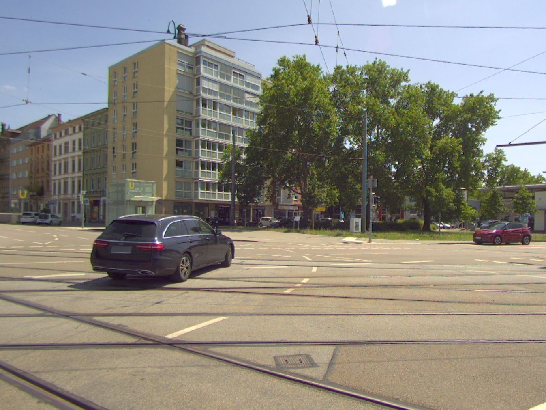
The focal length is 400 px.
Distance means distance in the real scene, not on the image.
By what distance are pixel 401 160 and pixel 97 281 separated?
4469 cm

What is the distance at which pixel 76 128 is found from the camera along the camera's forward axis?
69846 mm

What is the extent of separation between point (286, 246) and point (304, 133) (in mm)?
28616

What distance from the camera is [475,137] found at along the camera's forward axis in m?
53.4

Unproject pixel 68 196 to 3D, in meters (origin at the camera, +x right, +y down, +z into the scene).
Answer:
(-35.76, -1.35, 71.97)

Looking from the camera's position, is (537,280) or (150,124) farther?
(150,124)

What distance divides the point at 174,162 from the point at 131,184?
18733mm

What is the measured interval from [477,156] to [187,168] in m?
37.5

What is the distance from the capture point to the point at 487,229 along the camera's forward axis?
88.4ft

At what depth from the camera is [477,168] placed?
152ft

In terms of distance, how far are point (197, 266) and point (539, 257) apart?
12837 mm

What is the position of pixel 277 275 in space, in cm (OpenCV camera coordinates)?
(10, 164, 971)

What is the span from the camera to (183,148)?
179 ft

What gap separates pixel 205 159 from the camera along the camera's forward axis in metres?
56.9

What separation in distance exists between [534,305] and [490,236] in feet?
75.6

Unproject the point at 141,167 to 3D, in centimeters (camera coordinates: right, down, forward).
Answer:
(-1766, -489, 5482)

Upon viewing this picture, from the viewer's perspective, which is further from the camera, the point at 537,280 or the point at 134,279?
the point at 537,280

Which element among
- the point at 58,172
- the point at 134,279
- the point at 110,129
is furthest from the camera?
the point at 58,172

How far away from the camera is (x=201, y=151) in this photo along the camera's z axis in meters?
54.6

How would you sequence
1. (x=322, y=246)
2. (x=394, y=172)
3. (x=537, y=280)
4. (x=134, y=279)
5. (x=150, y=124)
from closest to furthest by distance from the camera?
1. (x=134, y=279)
2. (x=537, y=280)
3. (x=322, y=246)
4. (x=394, y=172)
5. (x=150, y=124)

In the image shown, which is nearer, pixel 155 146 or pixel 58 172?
pixel 155 146

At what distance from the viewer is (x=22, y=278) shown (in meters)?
8.74

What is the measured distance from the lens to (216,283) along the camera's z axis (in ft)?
27.8
